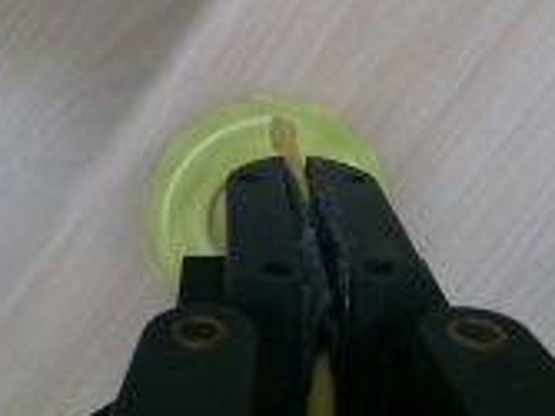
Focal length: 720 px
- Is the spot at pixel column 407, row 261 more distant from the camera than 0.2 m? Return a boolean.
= False
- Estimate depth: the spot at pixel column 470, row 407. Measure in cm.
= 6.4
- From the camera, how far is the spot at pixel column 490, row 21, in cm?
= 29.4
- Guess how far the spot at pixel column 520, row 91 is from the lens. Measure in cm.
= 29.4
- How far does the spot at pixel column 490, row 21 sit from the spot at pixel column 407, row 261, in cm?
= 22.9
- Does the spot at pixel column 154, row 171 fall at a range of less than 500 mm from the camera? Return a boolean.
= True
